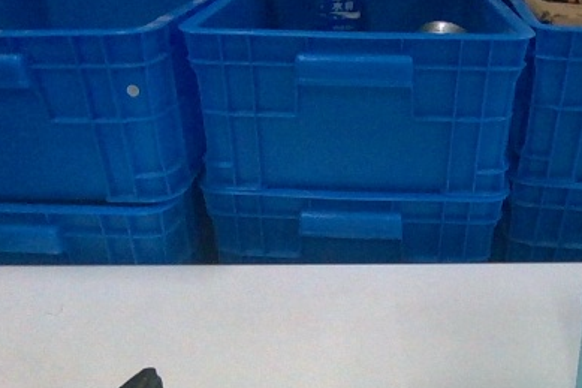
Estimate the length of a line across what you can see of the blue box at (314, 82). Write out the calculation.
Actual size ≈ 28.8 cm
Edges: (199, 82), (515, 82)
Apparent size = 515 - 199 = 316 px
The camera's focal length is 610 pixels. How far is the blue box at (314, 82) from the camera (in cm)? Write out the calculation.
Depth = focal length × actual size / apparent size = 610 × 28.8 / 316 = 55.6 cm
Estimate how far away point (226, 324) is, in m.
0.510
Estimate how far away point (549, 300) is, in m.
0.542
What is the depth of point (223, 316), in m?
0.518
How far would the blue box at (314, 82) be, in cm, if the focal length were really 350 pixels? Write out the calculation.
Depth = focal length × actual size / apparent size = 350 × 28.8 / 316 = 31.9 cm
